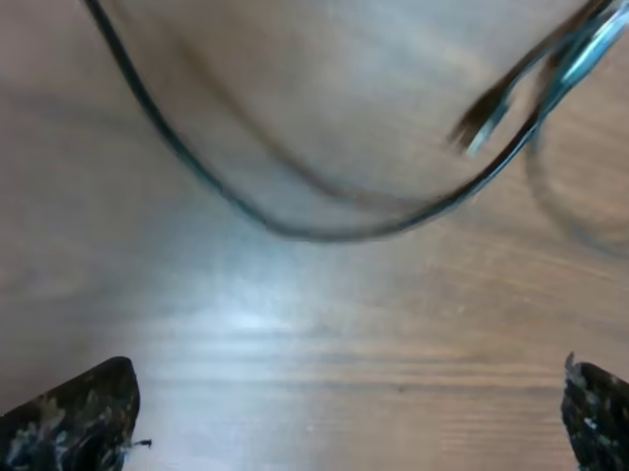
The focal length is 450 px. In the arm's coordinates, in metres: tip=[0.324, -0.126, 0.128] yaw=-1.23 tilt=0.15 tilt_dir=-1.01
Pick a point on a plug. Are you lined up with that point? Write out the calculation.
Plug: at (572, 62)
Going straight down, the gripper lands at: (312, 181)
Error right in the image ≈ 0.124 m
Error up in the image ≈ 0.056 m
Image right, in the arm's axes = (cos(yaw), sin(yaw)) = (cos(-1.23), sin(-1.23)) = (0.334, -0.942)
Image up, in the arm's axes = (-sin(yaw), cos(yaw)) = (0.942, 0.334)
Move = error right × image right + error up × image up = 0.124 × (0.334, -0.942) + 0.056 × (0.942, 0.334) = (0.094, -0.098) m
Goal = tip + move = (0.324, -0.126) + (0.094, -0.098) = (0.418, -0.224) m
Distance to move = √(0.094² + (-0.098)²) = 0.136 m
Lined up (within 0.02 m)? 0.136 ≥ 0.02, so no
